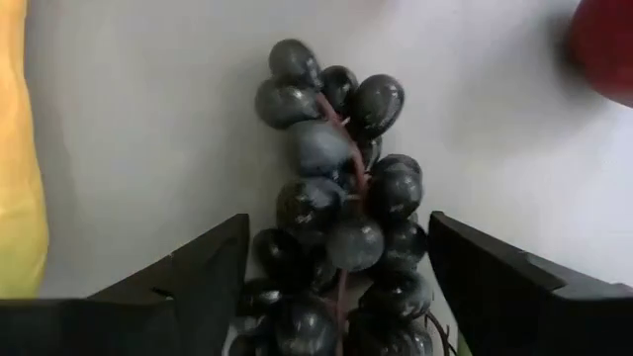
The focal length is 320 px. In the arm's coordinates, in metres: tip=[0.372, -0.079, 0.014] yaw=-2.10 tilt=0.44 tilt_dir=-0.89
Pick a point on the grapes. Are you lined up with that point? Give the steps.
Grapes: pixel (336, 207)
Spot straight below the gripper: (345, 229)
Error right in the image ≈ -0.006 m
Error up in the image ≈ 0.008 m
Image right, in the arm's axes = (cos(yaw), sin(yaw)) = (cos(-2.10), sin(-2.10)) = (-0.505, -0.863)
Image up, in the arm's axes = (-sin(yaw), cos(yaw)) = (0.863, -0.505)
Move = error right · image right + error up · image up = -0.006 · (-0.505, -0.863) + 0.008 · (0.863, -0.505) = (0.010, 0.001) m
Goal = tip + move = (0.372, -0.079) + (0.010, 0.001) = (0.382, -0.078) m
Distance to move = √(0.010² + 0.001²) = 0.010 m
Lined up (within 0.02 m)? 0.010 < 0.02, so yes
